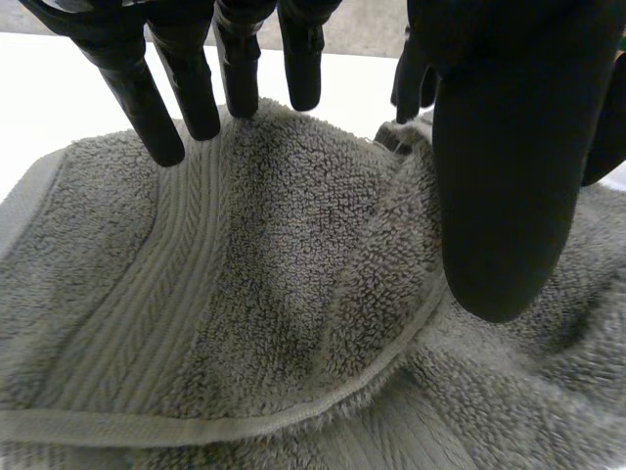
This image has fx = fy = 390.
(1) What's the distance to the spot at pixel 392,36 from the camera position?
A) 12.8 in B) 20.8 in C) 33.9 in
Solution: C
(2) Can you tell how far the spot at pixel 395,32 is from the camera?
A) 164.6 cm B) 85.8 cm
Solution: B
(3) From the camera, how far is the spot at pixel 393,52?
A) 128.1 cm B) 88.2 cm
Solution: B
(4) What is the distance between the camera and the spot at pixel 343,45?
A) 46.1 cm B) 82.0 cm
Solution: B
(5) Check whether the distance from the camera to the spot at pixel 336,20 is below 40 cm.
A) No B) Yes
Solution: A
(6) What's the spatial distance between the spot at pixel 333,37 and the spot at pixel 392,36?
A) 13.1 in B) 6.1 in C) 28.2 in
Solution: B
